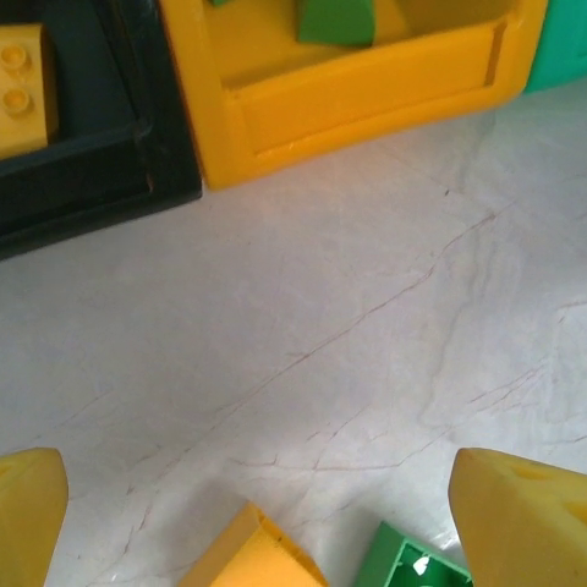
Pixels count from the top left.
Compare the green brick near [409, 565] and the orange brick near [256, 557]: which one is farther from the gripper's fingertips?
a) the orange brick
b) the green brick
b
Moving the black bin near [28, 196] toward the green brick near [409, 565]: up or down, as seen in the picture?
a) down
b) up
a
Which way, left or right, should the green brick near [409, 565] be dragged across the image to reach the black bin near [28, 196]?
a) left
b) right
a
